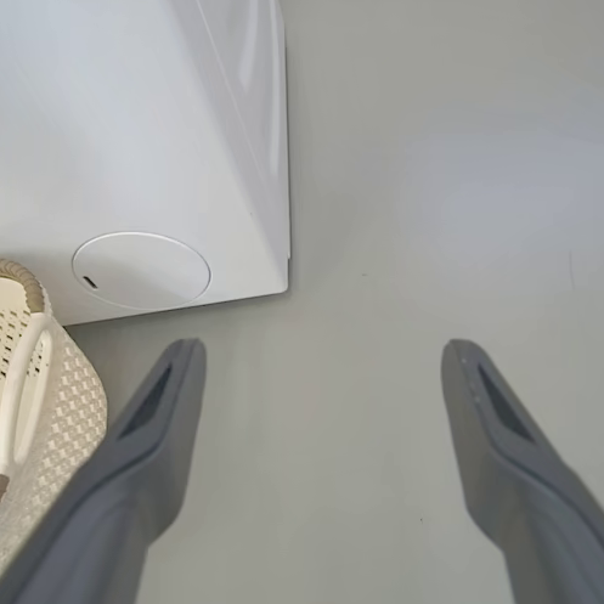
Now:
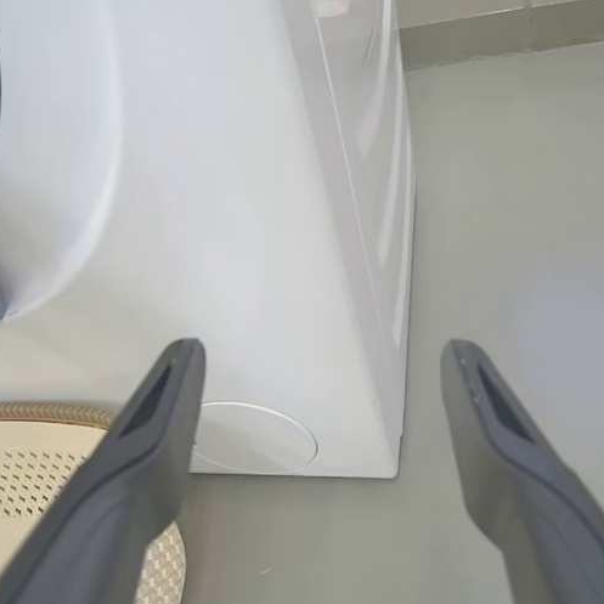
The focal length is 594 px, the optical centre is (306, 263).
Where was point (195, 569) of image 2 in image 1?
[114, 395]
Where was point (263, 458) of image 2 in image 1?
[161, 288]
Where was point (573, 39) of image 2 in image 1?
out of view
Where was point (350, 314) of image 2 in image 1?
[212, 122]
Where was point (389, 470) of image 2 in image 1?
[280, 286]
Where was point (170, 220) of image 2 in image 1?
[20, 41]
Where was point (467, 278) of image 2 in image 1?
[339, 114]
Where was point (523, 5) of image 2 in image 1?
out of view
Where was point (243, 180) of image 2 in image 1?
out of view
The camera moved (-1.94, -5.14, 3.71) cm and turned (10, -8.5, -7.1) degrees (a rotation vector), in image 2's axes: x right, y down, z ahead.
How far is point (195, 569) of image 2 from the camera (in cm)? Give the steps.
Match in image 1: (114, 395)
Lens distortion: small
With the camera's turn undone = (114, 395) rotated by (-10, 8.5, 7.1) degrees = (179, 481)
Parallax in y = 481 - 569 = -88 px
Pixels from centre = 481 - 263 = 218 px
Depth = (focal length * move down - pixels from centre * move ahead) / parallax = (594 * (-5.14) - 218 * 3.71) / (-88) = (-3053.16 - 808.78) / (-88) = -3861.94 / (-88) = 43.9 cm
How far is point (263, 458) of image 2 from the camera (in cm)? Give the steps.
Match in image 1: (161, 288)
Lens distortion: small
With the camera's turn undone = (161, 288) rotated by (-10, 8.5, 7.1) degrees = (241, 379)
Parallax in y = 379 - 458 = -79 px
Pixels from centre = 379 - 263 = 116 px
Depth = (focal length * move down - pixels from centre * move ahead) / parallax = (594 * (-5.14) - 116 * 3.71) / (-79) = (-3053.16 - 430.36) / (-79) = -3483.52 / (-79) = 44.1 cm
